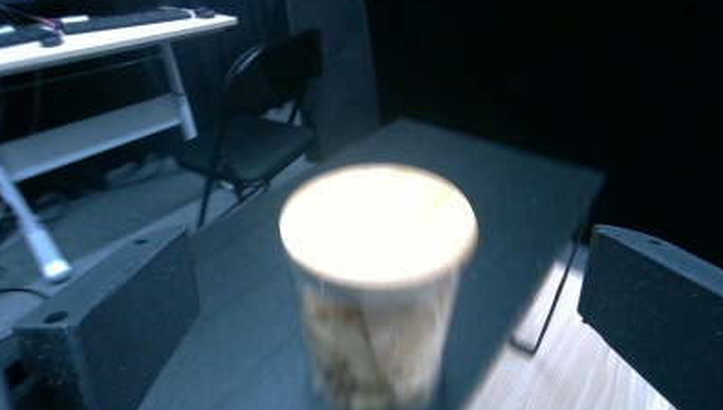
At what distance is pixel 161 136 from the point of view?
2039mm

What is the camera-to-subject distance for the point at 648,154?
2.593ft

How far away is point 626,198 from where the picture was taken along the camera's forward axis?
852 millimetres

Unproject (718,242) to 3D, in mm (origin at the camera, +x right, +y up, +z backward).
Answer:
(697, -74, -784)

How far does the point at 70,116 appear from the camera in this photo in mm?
1629

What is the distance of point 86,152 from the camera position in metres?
1.59

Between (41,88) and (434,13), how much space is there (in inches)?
60.77

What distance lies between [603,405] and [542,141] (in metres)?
0.66

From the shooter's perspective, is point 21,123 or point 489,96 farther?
point 21,123

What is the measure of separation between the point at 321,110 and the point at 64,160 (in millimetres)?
1056

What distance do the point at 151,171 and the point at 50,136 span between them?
505 mm

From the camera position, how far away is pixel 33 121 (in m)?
1.53

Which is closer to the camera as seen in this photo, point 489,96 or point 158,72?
point 489,96

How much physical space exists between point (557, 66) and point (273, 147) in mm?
782

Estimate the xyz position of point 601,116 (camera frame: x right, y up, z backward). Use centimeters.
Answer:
(48.6, 18.0, -81.1)

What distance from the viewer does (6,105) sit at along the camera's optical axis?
1463mm

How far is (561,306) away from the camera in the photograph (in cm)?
47.8

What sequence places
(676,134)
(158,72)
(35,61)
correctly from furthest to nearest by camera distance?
1. (158,72)
2. (35,61)
3. (676,134)

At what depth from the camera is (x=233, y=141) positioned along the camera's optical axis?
4.081 feet

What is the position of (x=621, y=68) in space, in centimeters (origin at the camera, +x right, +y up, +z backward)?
(49.0, 25.7, -75.6)

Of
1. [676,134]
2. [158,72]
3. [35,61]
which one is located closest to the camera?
[676,134]

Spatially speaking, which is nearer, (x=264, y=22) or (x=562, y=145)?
(x=562, y=145)

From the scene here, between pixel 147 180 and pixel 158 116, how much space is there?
0.33m
